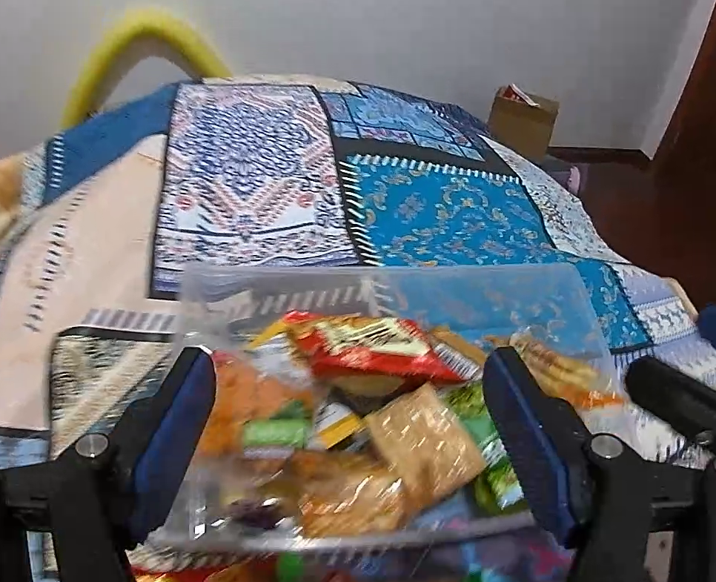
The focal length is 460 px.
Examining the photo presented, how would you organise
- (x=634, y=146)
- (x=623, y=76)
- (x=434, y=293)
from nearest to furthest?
(x=434, y=293) → (x=623, y=76) → (x=634, y=146)

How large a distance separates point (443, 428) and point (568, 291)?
140 millimetres

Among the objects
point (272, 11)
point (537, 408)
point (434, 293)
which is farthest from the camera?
point (272, 11)

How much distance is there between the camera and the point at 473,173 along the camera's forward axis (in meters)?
0.480

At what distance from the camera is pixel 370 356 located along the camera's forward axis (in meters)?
0.232

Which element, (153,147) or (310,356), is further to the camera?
(153,147)

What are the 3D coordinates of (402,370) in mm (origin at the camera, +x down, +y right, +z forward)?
(40, 22, 226)

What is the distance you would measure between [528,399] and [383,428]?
129 millimetres

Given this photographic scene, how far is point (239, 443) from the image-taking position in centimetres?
18.1

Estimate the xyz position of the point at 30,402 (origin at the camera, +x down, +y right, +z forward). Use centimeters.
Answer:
(8.5, -22.5, 25.1)

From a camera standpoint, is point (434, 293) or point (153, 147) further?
point (153, 147)

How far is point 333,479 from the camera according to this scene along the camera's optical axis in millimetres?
191

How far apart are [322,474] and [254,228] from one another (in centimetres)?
23.9

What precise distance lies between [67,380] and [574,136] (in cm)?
191.5

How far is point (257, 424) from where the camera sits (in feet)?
0.608

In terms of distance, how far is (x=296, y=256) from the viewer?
1.171ft

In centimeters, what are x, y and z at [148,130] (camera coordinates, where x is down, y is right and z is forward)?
(-16.2, -21.8, 41.5)

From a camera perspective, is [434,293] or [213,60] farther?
[213,60]

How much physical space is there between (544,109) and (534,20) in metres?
0.389

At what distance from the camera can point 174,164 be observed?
0.385 meters

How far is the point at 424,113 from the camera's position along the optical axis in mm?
585

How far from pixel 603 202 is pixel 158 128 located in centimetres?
173.3

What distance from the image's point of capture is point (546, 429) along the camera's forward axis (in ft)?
0.267
